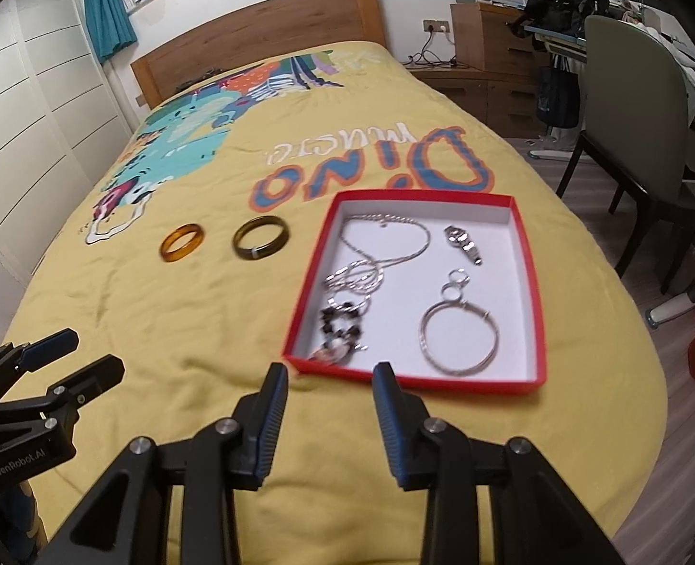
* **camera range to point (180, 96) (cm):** 118.0
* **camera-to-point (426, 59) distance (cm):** 136.9
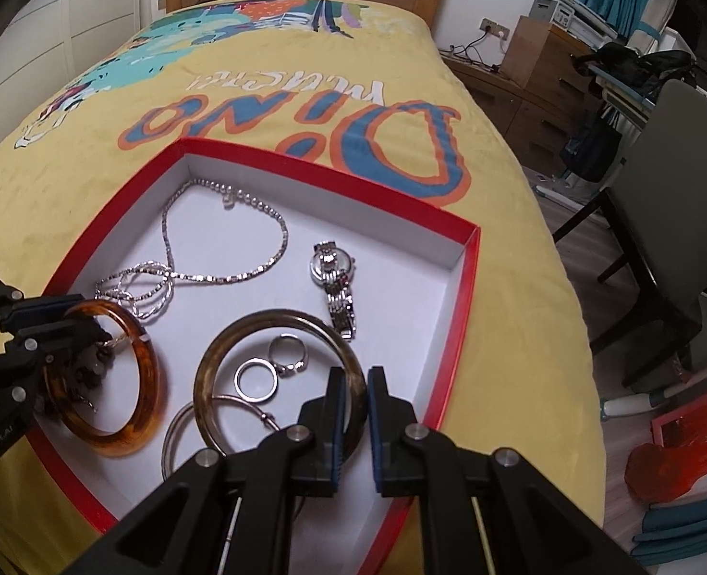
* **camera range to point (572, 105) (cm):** 96.4
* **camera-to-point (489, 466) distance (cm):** 6.1
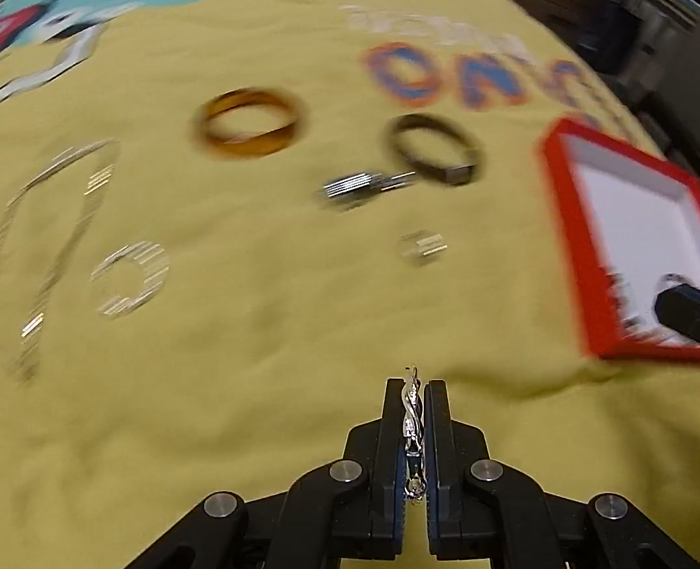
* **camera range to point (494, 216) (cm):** 26.3
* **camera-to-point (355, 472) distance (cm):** 7.6
